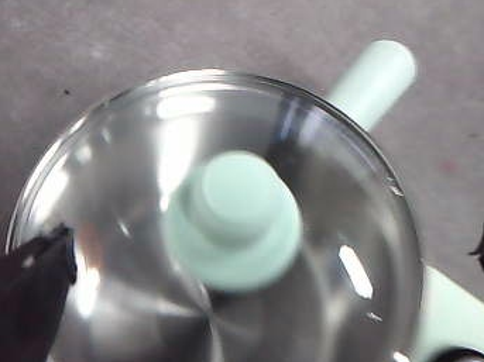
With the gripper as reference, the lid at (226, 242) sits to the left.
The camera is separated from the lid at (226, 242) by 21.6 centimetres.
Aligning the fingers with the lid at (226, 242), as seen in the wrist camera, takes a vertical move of 5.4 centimetres down.
